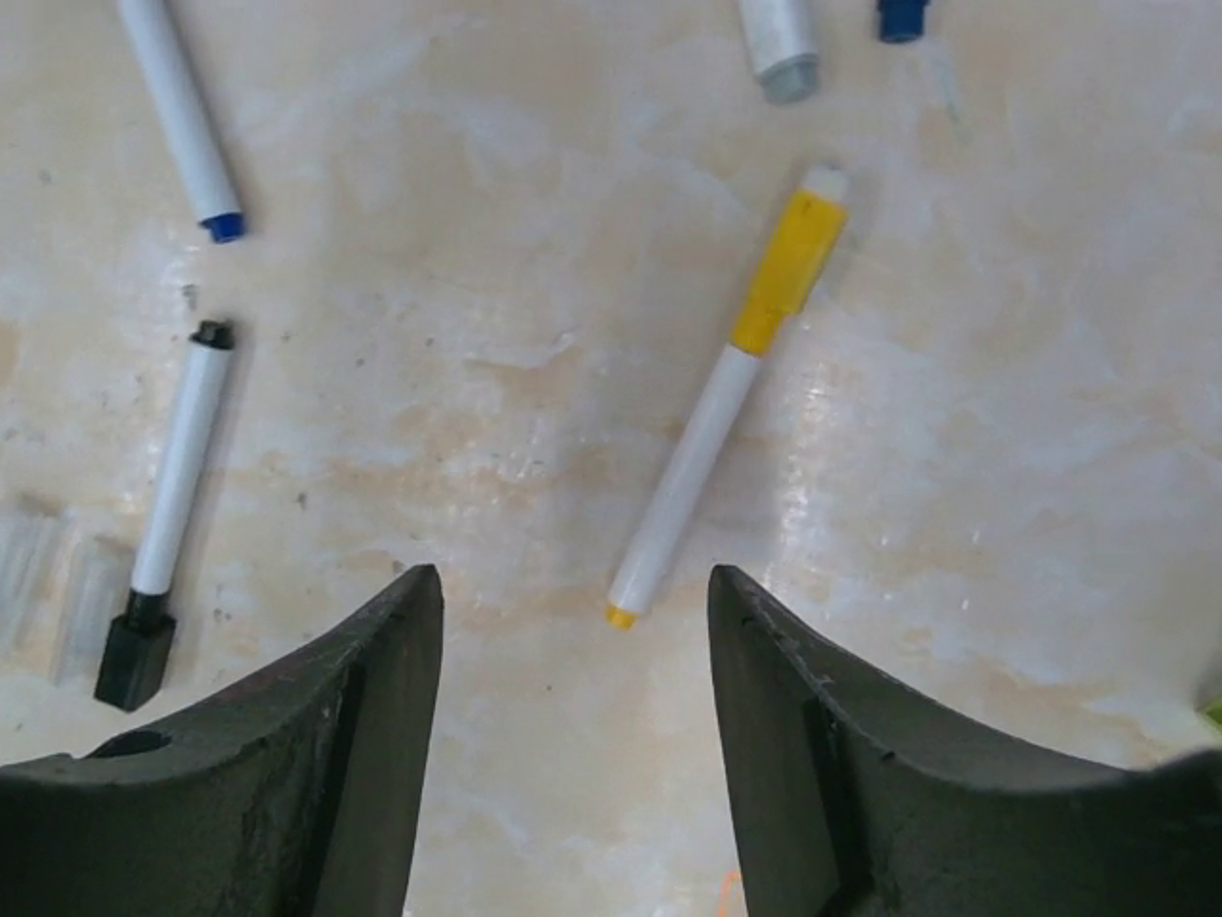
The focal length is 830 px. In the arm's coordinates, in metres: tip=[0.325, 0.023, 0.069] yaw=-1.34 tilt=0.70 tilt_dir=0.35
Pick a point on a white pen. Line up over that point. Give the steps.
White pen: pixel (172, 86)
Going straight down, the gripper lands at: (602, 510)
Gap right in the image ≈ -0.095 m
Gap up in the image ≈ 0.097 m
Image right, in the arm's axes = (cos(yaw), sin(yaw)) = (cos(-1.34), sin(-1.34)) = (0.229, -0.973)
Image up, in the arm's axes = (-sin(yaw), cos(yaw)) = (0.973, 0.229)
Move = gap right × image right + gap up × image up = -0.095 × (0.229, -0.973) + 0.097 × (0.973, 0.229) = (0.073, 0.115) m
Target = tip + move = (0.325, 0.023) + (0.073, 0.115) = (0.398, 0.138) m
Length of the move = √(0.073² + 0.115²) = 0.136 m
Lined up to begin with (within 0.02 m)? 0.136 ≥ 0.02, so no
